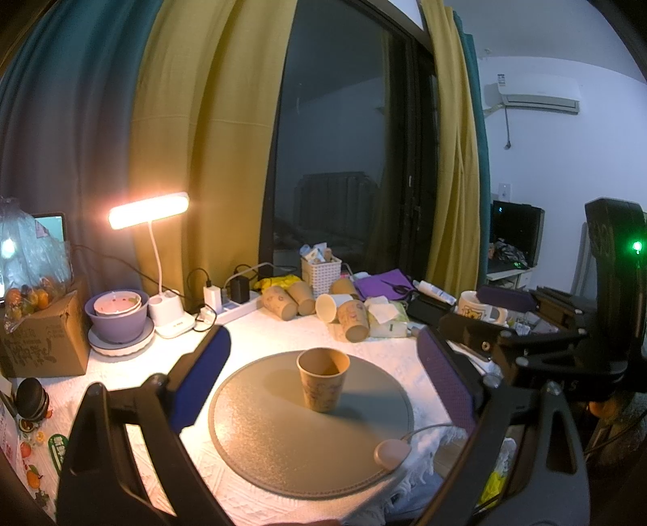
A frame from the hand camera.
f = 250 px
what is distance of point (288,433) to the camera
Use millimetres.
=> About 279 mm.
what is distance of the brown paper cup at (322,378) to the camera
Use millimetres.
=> About 293 mm.
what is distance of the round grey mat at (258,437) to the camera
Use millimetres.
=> About 266 mm.
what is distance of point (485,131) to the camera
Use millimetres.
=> About 1020 mm.
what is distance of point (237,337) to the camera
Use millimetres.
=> About 517 mm.
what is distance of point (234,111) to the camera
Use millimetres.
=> About 489 mm.
